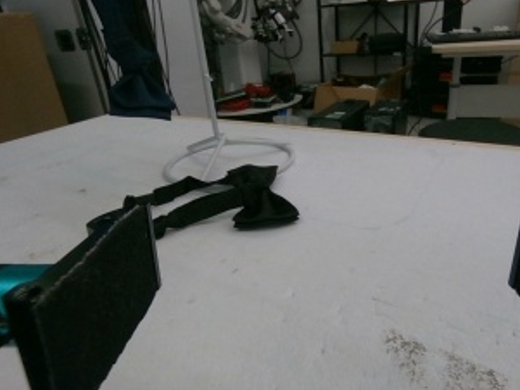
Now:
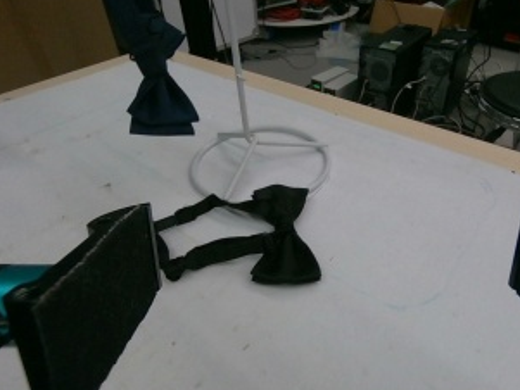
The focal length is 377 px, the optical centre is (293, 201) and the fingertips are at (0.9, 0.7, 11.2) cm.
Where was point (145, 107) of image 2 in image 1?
[123, 95]
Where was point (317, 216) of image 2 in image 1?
[288, 185]
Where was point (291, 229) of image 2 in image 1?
[266, 187]
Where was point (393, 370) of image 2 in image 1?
[377, 265]
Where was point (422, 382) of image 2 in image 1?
[406, 269]
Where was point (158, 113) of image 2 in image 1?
[135, 99]
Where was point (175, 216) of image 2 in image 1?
[153, 194]
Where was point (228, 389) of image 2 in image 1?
[222, 300]
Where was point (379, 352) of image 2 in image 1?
[362, 257]
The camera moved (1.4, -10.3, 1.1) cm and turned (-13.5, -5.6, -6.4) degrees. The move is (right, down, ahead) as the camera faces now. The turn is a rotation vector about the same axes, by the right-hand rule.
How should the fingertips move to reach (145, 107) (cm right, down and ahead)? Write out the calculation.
Match in image 1: (123, 95)
Lens distortion: small
Without the rotation = (123, 95) rotated by (13.5, 5.6, 6.4) degrees = (169, -21)
Shift in y = -21 − 107 = -128 px
Pixels from centre = -21 − 201 = -222 px
Depth = (focal length × move down − pixels from centre × move ahead) / shift = (377 × (-10.3) − (-222) × 1.1) / (-128) = (-3883.1 − (-244.2)) / (-128) = -3638.9 / (-128) = 28.4 cm
Right of the camera = (x − centre x) × depth / focal length = (145 − 293) × 28.4 / 377 = -11.1 cm
Down from the camera = (y − centre y) × depth / focal length = (107 − 201) × 28.4 / 377 = -7.1 cm
From the fingertips = (right, down, depth) − fingertips = (-11.1, -7.1, 28.4) − (0.9, 0.7, 11.2) = (-12.0, -7.8, 17.2) cm
Between the fingers? no
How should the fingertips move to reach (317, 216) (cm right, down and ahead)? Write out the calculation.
Match in image 1: (288, 185)
Lens distortion: small
Without the rotation = (288, 185) rotated by (13.5, 5.6, 6.4) degrees = (333, 95)
Shift in y = 95 − 216 = -121 px
Pixels from centre = 95 − 201 = -106 px
Depth = (focal length × move down − pixels from centre × move ahead) / shift = (377 × (-10.3) − (-106) × 1.1) / (-121) = (-3883.1 − (-116.6)) / (-121) = -3766.5 / (-121) = 31.1 cm
Right of the camera = (x − centre x) × depth / focal length = (317 − 293) × 31.1 / 377 = 2.0 cm
Down from the camera = (y − centre y) × depth / focal length = (216 − 201) × 31.1 / 377 = 1.2 cm
From the fingertips = (right, down, depth) − fingertips = (2.0, 1.2, 31.1) − (0.9, 0.7, 11.2) = (1.1, 0.5, 19.9) cm
Between the fingers? no
